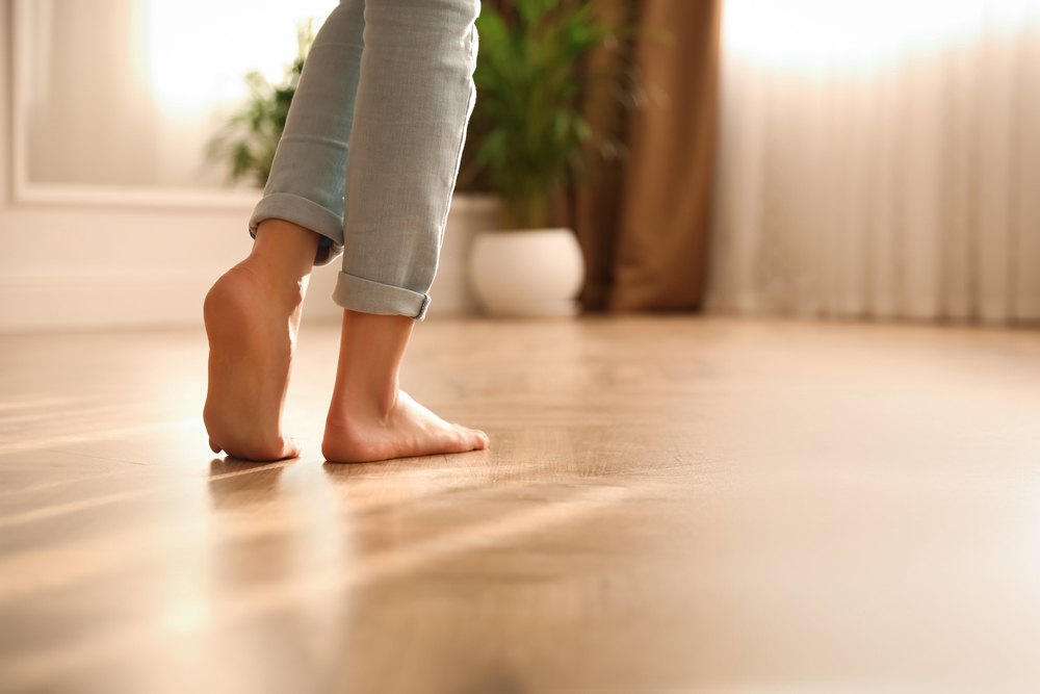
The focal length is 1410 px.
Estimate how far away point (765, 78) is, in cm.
349.8
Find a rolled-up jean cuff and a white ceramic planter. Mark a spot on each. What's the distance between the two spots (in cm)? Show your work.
Rolled-up jean cuff: pixel (304, 220), depth ≈ 156.8 cm
White ceramic planter: pixel (526, 272), depth ≈ 347.8 cm
Gap across the image ≈ 26.0 cm
Depth gap = 347.8 − 156.8 = 191.0 cm
Total distance = √(gap across the image² + depth gap²) = √(26.0² + 191.0²) = 192.8 cm
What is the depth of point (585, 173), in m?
3.741
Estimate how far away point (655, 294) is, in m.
3.649
